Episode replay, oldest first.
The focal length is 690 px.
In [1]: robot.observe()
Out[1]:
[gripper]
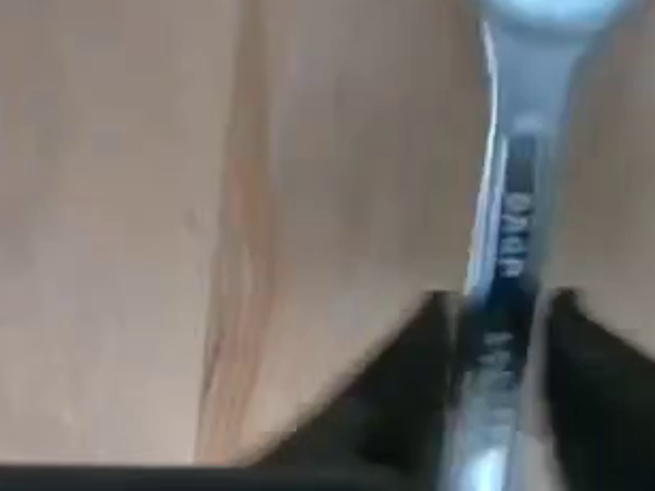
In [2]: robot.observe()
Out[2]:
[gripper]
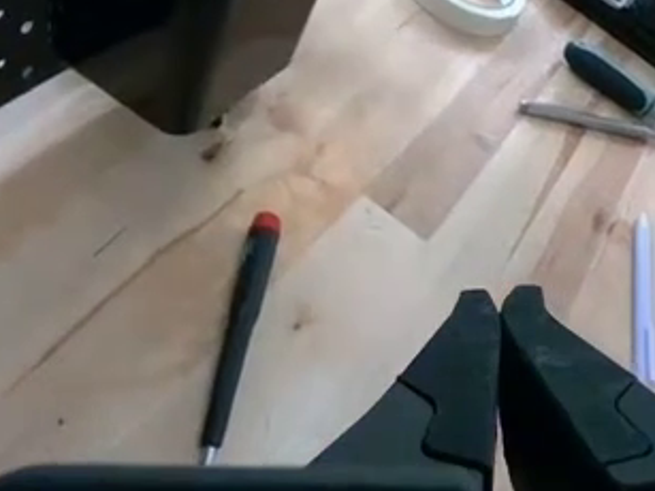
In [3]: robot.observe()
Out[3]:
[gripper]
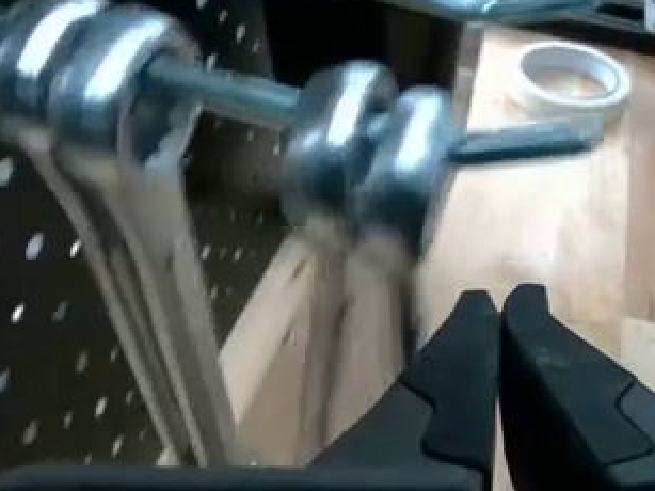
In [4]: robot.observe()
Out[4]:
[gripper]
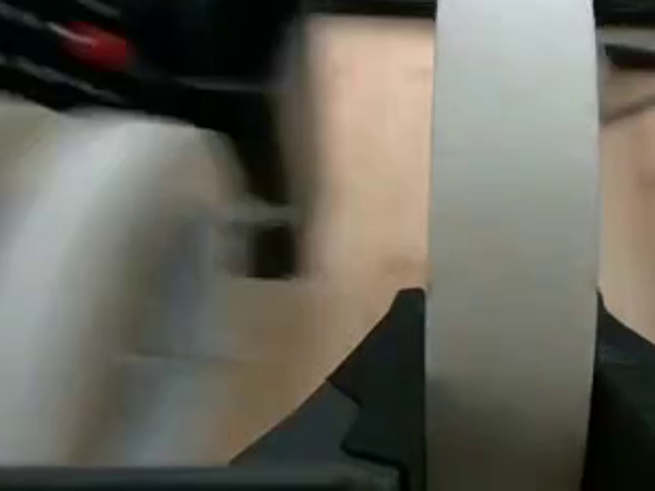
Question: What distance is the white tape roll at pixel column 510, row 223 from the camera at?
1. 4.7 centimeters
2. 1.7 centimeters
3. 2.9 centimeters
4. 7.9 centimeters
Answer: 4.

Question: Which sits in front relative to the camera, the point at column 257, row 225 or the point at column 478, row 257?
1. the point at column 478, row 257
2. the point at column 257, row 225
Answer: 1.

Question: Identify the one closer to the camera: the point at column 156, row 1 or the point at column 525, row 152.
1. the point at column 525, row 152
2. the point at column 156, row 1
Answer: 1.

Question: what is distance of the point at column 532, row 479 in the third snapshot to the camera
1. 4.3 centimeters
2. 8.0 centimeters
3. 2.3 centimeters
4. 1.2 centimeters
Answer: 2.

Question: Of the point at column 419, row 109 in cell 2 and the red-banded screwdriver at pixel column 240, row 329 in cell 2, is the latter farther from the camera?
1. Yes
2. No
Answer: 2.

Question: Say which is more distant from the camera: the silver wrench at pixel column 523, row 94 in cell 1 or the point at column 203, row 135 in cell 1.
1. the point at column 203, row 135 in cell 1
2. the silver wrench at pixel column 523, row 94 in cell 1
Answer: 1.

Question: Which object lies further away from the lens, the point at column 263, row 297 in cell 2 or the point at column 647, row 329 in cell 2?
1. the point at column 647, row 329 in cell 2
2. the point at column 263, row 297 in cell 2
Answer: 1.

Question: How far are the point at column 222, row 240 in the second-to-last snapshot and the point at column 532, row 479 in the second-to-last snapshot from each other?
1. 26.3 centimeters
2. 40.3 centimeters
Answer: 1.

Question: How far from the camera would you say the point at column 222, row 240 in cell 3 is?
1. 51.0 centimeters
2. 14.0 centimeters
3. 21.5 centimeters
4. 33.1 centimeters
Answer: 4.

